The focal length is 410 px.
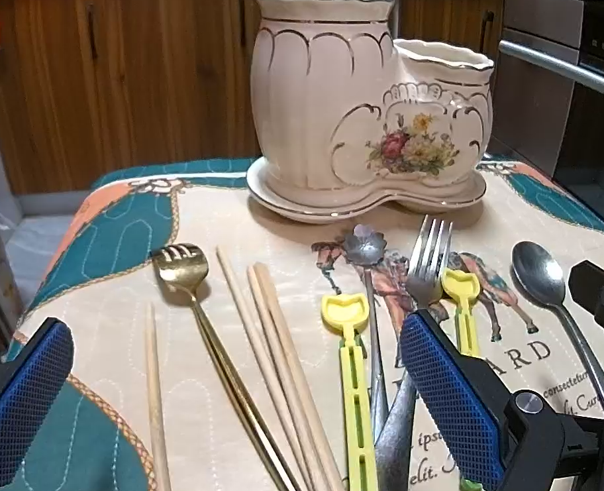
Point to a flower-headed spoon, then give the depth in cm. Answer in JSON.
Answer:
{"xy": [365, 246], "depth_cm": 25.6}

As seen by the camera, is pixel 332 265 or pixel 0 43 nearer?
pixel 332 265

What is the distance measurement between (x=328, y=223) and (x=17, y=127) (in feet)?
3.652

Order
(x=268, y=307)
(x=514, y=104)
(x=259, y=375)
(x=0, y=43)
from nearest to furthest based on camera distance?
(x=259, y=375), (x=268, y=307), (x=514, y=104), (x=0, y=43)

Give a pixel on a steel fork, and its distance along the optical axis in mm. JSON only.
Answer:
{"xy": [427, 272], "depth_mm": 242}

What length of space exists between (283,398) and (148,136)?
1.057 m

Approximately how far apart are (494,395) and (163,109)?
1114 millimetres

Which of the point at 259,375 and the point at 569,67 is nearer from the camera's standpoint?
the point at 259,375

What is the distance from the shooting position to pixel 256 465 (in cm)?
14.1

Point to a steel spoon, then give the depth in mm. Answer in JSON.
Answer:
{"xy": [540, 275], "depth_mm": 226}

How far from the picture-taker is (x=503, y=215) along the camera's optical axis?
300 mm

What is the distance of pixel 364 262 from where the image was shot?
250 millimetres

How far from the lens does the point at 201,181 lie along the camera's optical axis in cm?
31.7

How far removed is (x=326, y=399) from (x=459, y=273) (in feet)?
0.383

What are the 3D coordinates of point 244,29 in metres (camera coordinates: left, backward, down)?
(0.136, -0.948, -0.559)

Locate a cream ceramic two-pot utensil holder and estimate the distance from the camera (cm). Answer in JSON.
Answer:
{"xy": [364, 112], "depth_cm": 21.9}

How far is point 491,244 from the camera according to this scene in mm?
268

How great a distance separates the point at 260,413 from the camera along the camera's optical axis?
16.1 centimetres

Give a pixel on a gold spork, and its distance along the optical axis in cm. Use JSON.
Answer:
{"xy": [180, 268], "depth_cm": 21.7}

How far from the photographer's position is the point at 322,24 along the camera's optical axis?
19.4 cm

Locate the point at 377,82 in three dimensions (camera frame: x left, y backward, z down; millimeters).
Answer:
(-44, -214, -90)

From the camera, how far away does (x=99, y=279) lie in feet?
0.701

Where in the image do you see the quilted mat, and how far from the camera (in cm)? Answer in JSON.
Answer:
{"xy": [119, 232], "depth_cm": 25.2}
